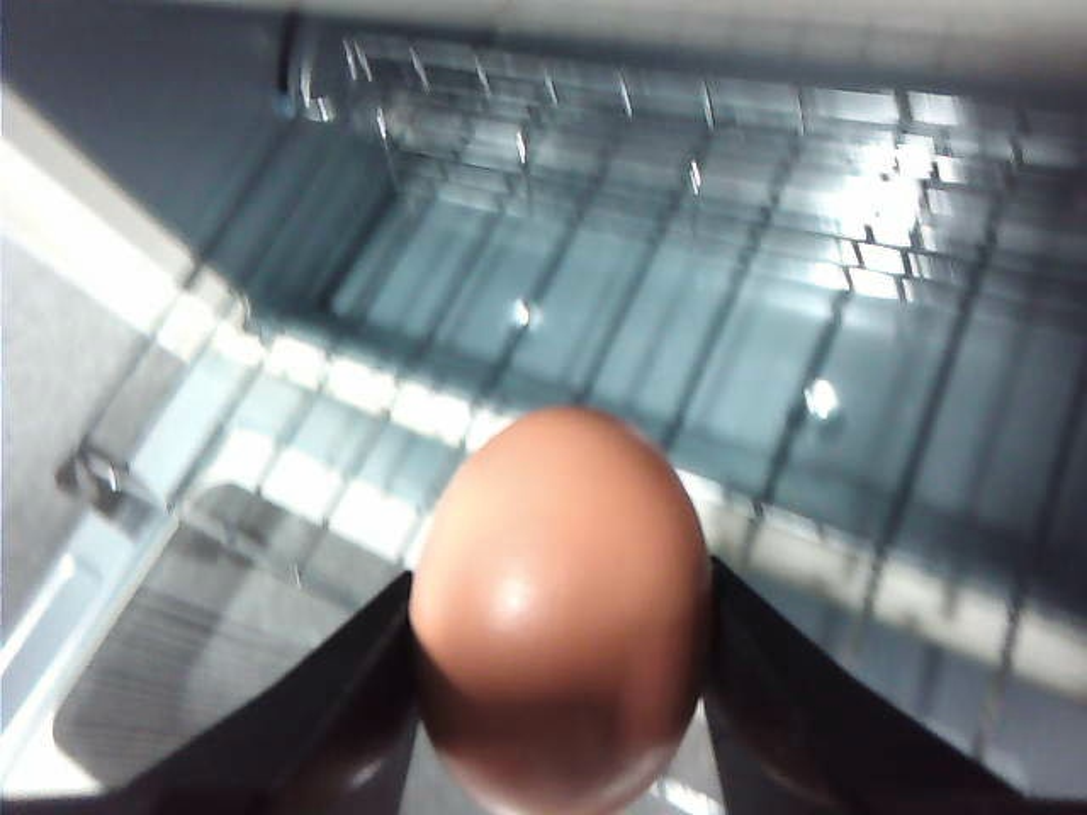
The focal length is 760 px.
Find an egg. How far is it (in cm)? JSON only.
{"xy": [561, 610], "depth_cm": 9.0}
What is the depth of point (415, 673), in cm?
10.6
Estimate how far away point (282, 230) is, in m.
0.264
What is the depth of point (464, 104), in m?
0.273
